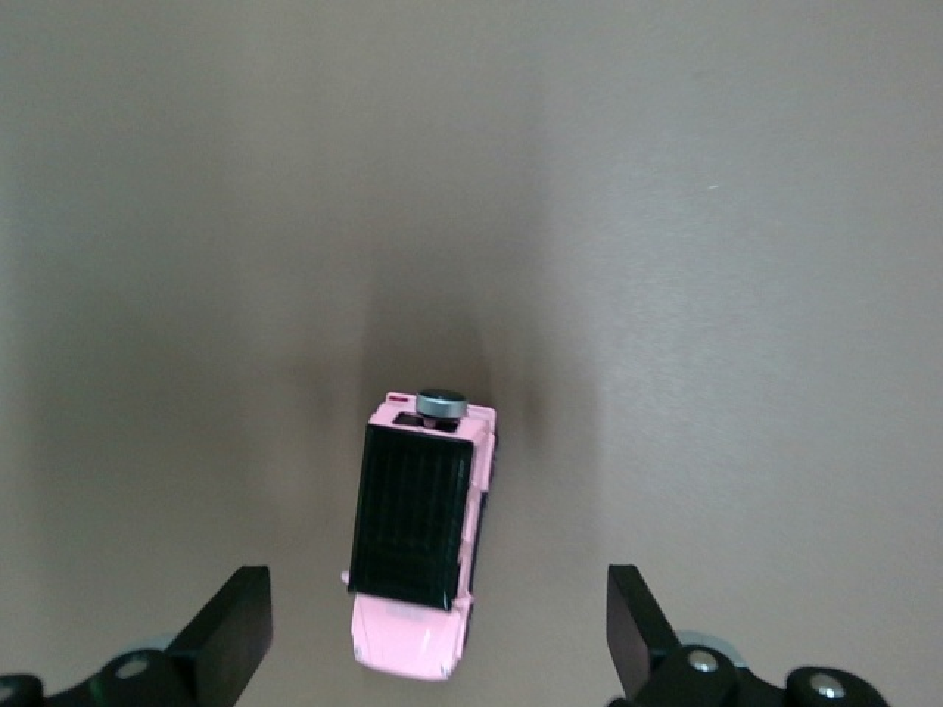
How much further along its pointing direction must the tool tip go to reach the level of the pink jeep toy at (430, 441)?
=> Estimated 58 mm.
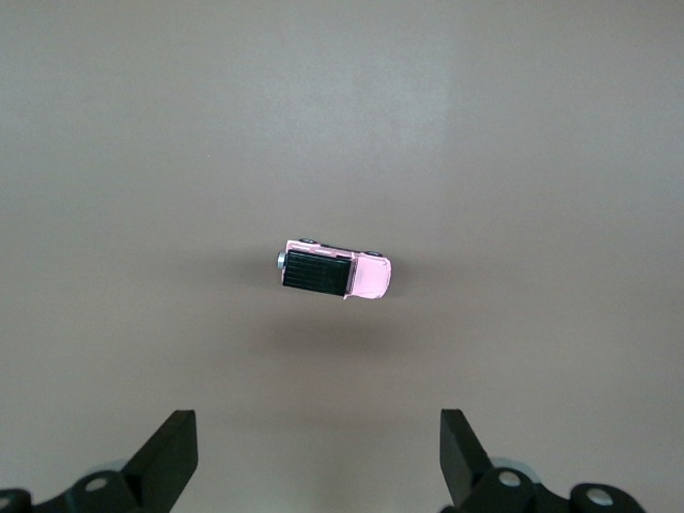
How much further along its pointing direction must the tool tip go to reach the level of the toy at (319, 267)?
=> Estimated 297 mm.
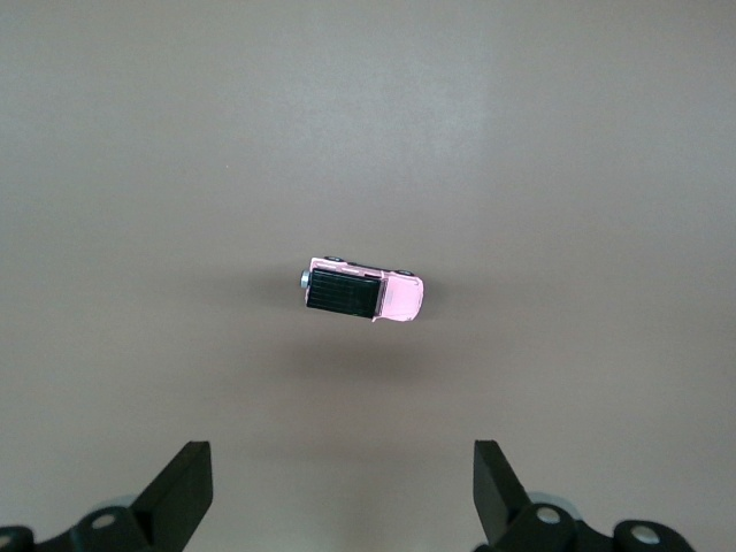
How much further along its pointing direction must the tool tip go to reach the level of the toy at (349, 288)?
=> Estimated 295 mm.
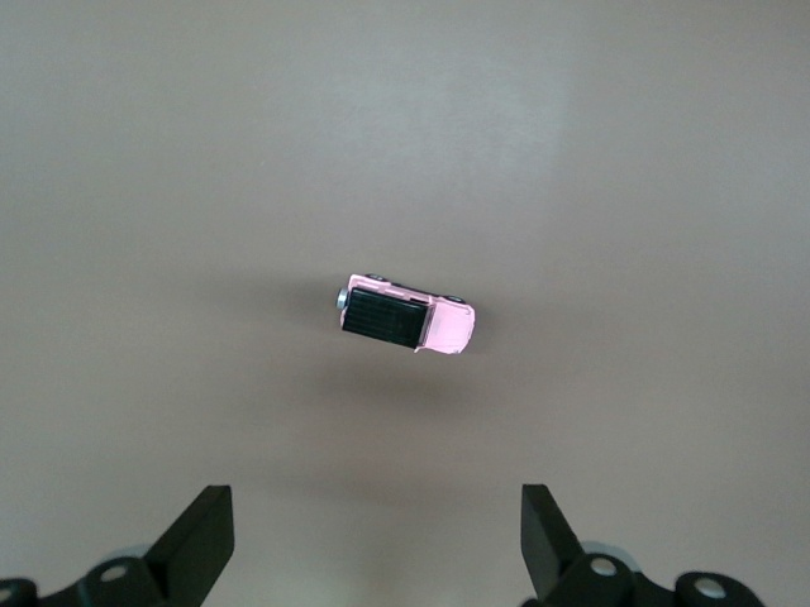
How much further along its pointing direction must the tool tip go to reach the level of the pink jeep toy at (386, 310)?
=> Estimated 282 mm.
